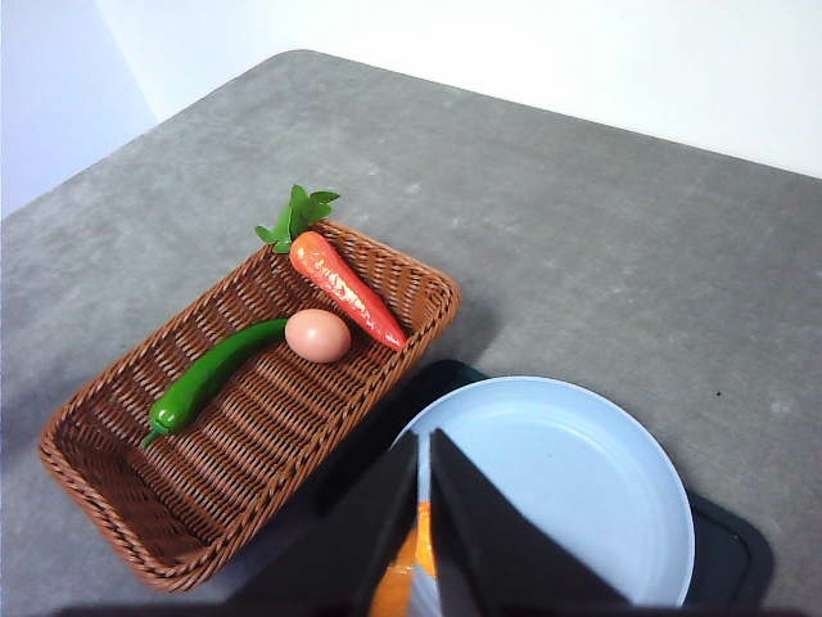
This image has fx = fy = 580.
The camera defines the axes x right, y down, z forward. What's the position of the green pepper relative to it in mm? (-170, 54, 470)
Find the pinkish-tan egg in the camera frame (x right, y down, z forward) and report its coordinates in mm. (-83, 22, 467)
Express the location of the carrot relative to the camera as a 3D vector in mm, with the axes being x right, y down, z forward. (-63, -16, 496)
